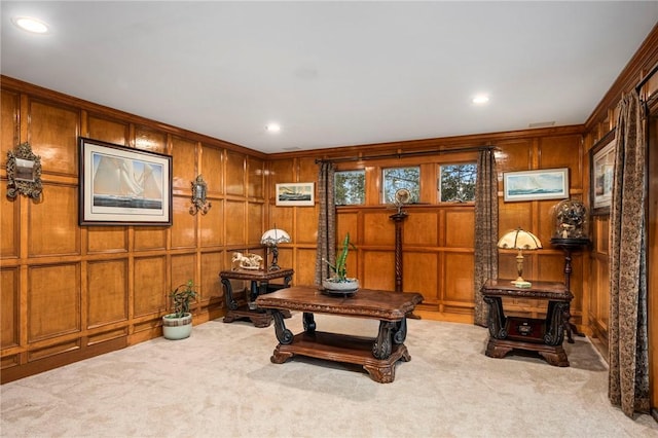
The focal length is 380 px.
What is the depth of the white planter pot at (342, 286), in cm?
368.6
